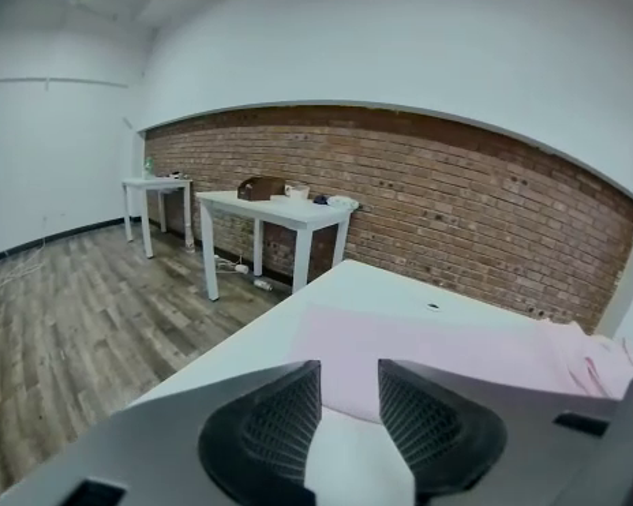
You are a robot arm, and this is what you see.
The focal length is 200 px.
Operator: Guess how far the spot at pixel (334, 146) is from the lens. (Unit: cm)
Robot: 130.5
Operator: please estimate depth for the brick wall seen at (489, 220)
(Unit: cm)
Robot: 96.1
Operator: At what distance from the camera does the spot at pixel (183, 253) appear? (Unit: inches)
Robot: 82.4
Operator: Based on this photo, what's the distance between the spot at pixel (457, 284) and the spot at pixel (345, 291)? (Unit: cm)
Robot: 119.3
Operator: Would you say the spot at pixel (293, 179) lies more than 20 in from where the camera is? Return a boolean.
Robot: True
